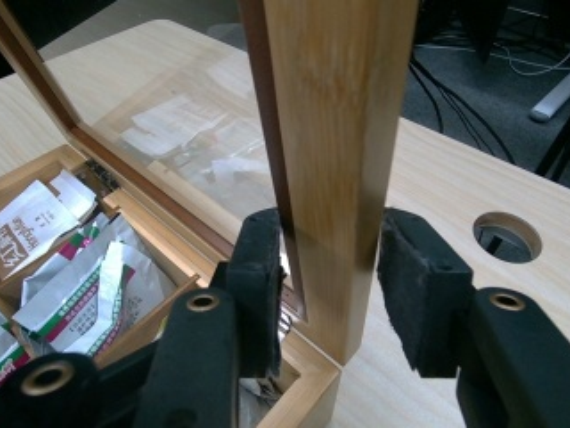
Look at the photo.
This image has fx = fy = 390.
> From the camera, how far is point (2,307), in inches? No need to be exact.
about 7 in
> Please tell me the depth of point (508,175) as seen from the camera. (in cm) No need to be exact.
about 33 cm
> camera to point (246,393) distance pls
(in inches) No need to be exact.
about 7 in
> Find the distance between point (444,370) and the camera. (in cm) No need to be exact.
about 8 cm
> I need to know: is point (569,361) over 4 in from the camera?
no
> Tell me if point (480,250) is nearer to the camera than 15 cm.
no
